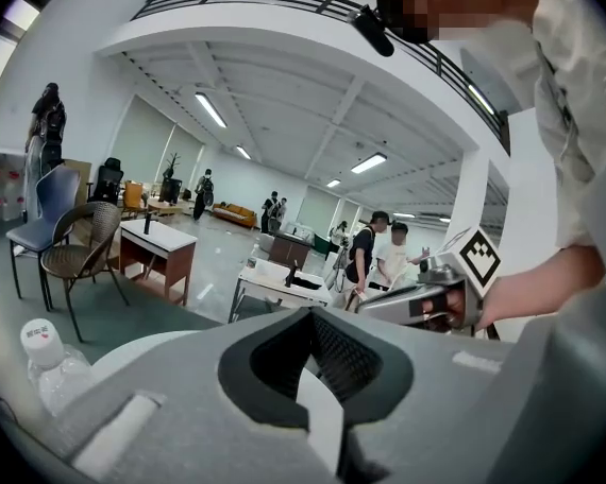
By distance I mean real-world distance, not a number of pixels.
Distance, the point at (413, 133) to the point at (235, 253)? 12.9 feet
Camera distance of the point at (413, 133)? 5.6 feet
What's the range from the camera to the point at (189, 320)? 3.5 feet
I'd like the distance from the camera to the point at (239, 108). 8.3 feet
